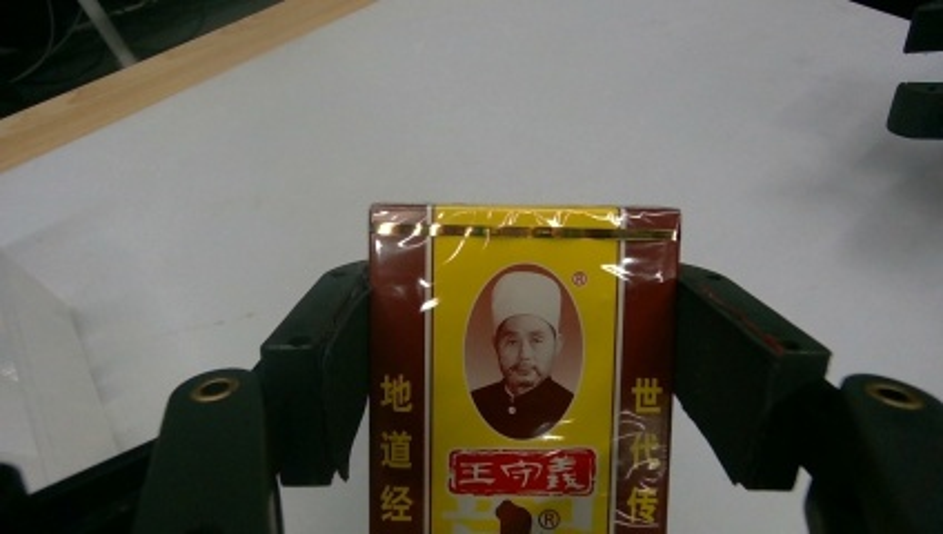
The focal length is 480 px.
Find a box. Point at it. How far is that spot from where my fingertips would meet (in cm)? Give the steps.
Where the fingertips would meet: pixel (512, 299), depth ≈ 11.4 cm
Box: pixel (521, 299), depth ≈ 8.7 cm
Ahead = object depth − fingertip depth = 8.7 − 11.4 = -2.7 cm
Right of the fingertips ≈ -0.1 cm
Down from the fingertips ≈ -0.2 cm
Distance = √(ahead² + right² + down²) = √((-2.7)² + (-0.1)² + (-0.2)²) = 2.7 cm
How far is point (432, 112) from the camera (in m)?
0.295
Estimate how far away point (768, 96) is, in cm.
29.8
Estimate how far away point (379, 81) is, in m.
0.313
